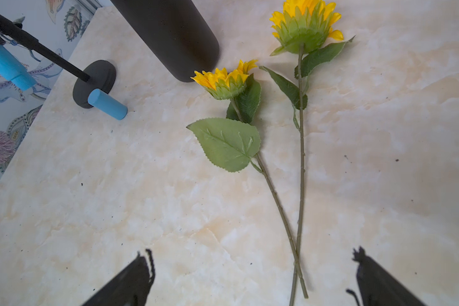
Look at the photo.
If the image were flipped only top to bottom, which side of the sunflower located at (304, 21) would the short blue cylinder located at (100, 99) be on, left or right?
left
Which direction in the camera image, right or left, would you advise sending the gripper so it ends up farther from the sunflower?
left
From the middle of the image, which direction, right or left, should a sideways sweep go so that it reaches the border having never met the short blue cylinder located at (100, 99)?
right
